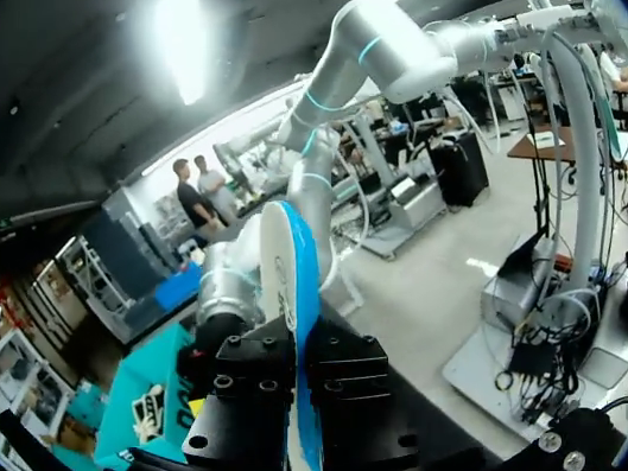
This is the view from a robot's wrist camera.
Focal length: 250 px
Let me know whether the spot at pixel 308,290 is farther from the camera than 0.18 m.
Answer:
nope
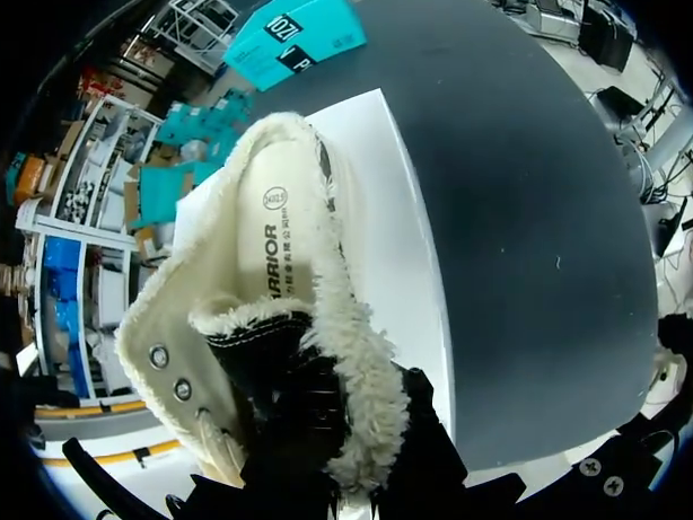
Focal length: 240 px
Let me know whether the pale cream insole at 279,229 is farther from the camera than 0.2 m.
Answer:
nope
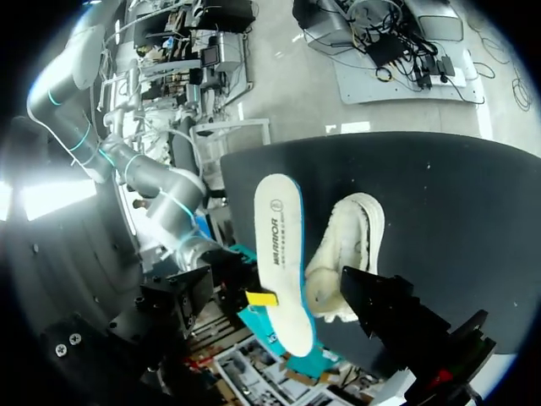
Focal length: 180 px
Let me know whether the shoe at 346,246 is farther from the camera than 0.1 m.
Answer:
yep
